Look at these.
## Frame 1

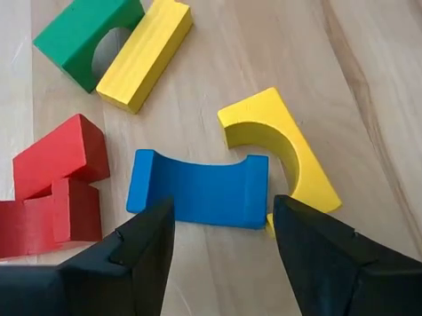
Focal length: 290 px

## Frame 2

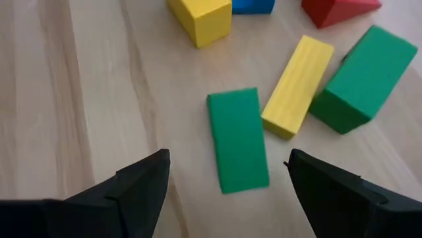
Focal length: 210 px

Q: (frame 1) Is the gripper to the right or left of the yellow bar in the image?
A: right
